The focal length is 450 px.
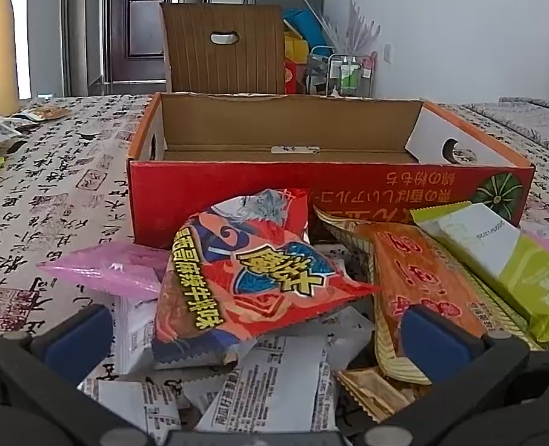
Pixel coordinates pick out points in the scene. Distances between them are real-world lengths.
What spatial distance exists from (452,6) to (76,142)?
57.87 inches

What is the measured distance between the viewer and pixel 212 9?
1.257 meters

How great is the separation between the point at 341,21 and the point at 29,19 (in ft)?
6.494

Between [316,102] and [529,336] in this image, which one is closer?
[529,336]

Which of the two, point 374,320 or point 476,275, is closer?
point 374,320

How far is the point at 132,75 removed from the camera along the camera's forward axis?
177.70 inches

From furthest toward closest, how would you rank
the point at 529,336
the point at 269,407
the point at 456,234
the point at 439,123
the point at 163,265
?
the point at 439,123, the point at 456,234, the point at 163,265, the point at 529,336, the point at 269,407

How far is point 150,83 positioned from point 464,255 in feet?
14.943

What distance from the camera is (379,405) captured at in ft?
0.566

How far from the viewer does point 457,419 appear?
0.216 ft

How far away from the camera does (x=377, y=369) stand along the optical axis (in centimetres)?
18.4

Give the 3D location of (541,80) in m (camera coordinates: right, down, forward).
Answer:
(0.747, -0.384, 1.058)

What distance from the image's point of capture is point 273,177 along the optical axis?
0.304 metres

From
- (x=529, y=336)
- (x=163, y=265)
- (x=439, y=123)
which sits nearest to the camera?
(x=529, y=336)

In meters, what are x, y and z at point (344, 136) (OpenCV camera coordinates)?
(0.085, -0.104, 0.538)

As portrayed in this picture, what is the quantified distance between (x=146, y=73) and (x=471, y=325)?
486.4cm

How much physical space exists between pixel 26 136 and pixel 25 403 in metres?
0.578

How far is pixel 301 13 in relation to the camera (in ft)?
8.770

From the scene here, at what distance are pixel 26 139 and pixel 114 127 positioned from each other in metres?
0.127

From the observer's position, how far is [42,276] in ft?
0.927

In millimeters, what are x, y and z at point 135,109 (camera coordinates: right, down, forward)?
(-221, -179, 683)

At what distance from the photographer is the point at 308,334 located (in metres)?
0.196

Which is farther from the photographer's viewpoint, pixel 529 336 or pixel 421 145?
pixel 421 145
